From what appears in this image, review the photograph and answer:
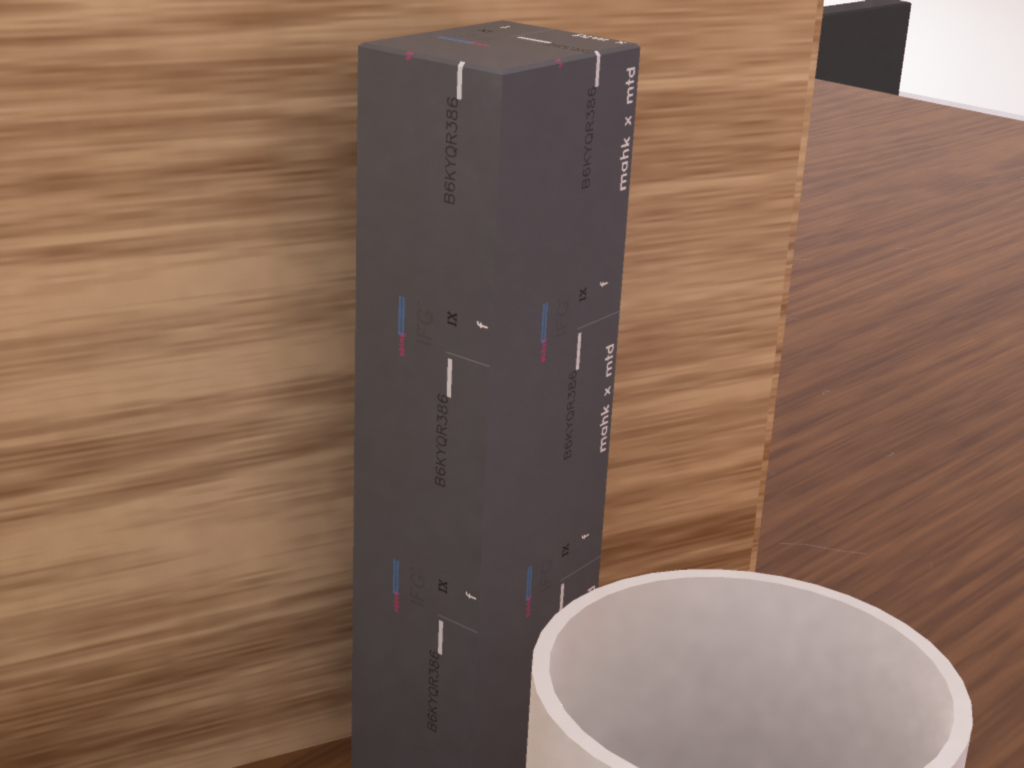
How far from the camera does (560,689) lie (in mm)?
288

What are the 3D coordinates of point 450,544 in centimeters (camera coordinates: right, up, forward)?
(-1.3, -3.5, 33.7)

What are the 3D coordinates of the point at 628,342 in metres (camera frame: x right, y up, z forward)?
(0.031, 0.011, 0.411)

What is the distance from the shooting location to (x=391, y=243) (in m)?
0.32

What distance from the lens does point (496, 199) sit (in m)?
0.30

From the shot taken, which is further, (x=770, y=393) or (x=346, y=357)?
(x=770, y=393)

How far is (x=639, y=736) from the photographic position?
312 mm

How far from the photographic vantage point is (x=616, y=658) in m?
0.30

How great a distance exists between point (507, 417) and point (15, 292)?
10.7 cm

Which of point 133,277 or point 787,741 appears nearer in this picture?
point 787,741

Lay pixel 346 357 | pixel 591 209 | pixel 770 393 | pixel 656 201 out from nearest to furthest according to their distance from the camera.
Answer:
1. pixel 591 209
2. pixel 346 357
3. pixel 656 201
4. pixel 770 393

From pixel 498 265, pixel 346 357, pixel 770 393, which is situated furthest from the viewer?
pixel 770 393

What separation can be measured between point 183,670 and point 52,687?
0.104 feet

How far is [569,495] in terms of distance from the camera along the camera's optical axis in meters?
0.35

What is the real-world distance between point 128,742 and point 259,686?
0.114 ft

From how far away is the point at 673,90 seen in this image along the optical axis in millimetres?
389

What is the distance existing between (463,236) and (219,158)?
6.4cm

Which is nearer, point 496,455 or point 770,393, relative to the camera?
point 496,455

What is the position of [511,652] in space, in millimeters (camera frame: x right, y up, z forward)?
(0, -61, 353)

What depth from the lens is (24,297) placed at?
328 millimetres

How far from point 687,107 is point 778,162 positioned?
0.04 m

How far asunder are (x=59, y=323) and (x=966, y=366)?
46.9 centimetres

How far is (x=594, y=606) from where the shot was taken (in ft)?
0.95
